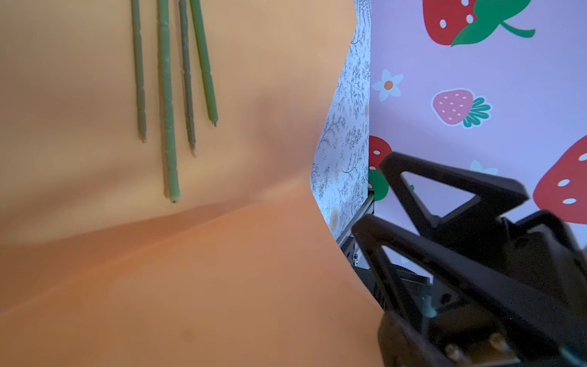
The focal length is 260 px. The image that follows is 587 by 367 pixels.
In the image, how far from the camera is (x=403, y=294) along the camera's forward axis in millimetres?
147

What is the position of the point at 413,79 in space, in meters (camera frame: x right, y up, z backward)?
(0.252, 0.210, -0.597)

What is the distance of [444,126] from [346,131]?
0.265 metres

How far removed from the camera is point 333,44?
1.202 ft

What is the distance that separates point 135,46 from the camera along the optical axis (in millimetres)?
117

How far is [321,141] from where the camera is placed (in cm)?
35.7

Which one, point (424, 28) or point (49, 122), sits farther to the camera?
point (424, 28)

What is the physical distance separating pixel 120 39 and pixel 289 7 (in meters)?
0.188

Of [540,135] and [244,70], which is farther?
[540,135]

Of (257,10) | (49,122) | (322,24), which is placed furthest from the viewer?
(322,24)

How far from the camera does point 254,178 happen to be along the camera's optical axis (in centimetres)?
22.5

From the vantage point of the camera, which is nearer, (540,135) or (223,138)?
(223,138)

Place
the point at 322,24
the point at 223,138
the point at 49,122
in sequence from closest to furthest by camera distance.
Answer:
1. the point at 49,122
2. the point at 223,138
3. the point at 322,24

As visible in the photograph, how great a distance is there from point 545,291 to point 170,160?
0.623ft

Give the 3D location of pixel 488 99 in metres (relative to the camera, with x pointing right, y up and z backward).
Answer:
(0.364, 0.150, -0.551)

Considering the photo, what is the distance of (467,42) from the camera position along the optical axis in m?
0.544

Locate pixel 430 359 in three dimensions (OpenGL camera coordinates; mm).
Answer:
(35, -44, -76)

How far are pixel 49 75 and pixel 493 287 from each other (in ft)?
0.645

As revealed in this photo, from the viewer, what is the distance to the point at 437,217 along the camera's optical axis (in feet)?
0.706

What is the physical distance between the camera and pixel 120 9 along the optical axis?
0.110m

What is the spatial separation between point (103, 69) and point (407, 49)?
0.621 m

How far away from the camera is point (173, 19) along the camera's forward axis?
136 millimetres

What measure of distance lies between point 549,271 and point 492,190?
5.3 cm
